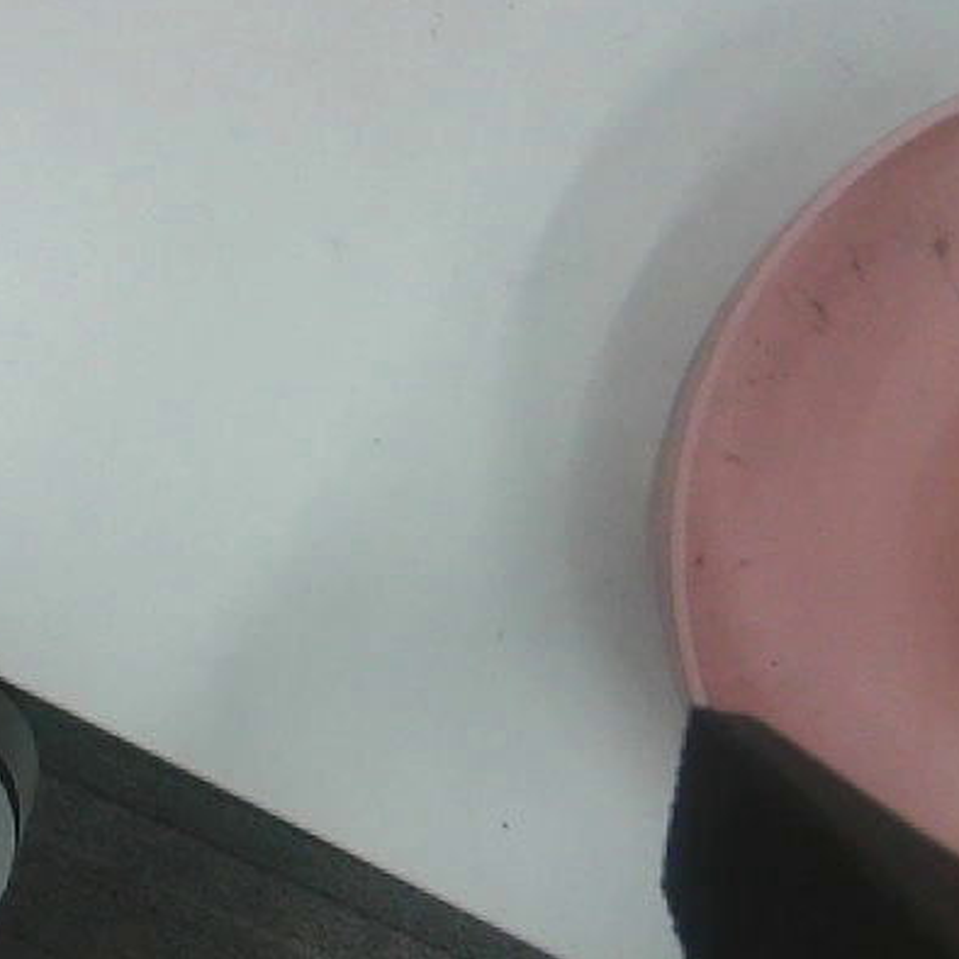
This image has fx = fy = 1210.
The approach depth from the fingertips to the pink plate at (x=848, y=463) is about 15.3 centimeters.
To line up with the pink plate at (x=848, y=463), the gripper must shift right.
